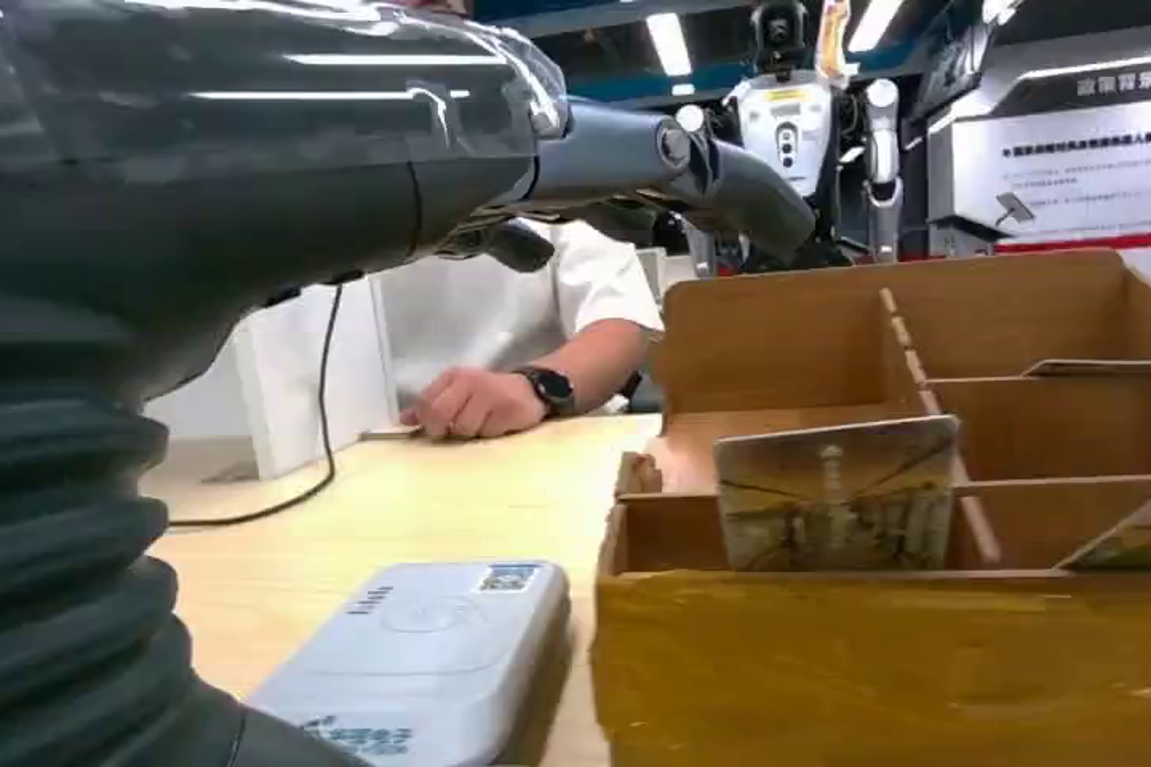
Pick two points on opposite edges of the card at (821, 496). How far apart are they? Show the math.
Actual size ≈ 5.5 cm
Endpoints: (718, 501), (953, 491)
Size in pixels = √((953 − 718)² + (501 − 491)²) = 235 px
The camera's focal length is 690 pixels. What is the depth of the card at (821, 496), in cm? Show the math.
Distance = focal length × actual size ÷ size in pixels = 690 × 5.5 ÷ 235 = 16.1 cm
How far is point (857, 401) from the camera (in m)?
0.308
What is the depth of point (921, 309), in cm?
29.6
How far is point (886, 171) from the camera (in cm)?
201.4
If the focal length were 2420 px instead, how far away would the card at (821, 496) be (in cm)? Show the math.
Distance = focal length × actual size ÷ size in pixels = 2420 × 5.5 ÷ 235 = 56.6 cm
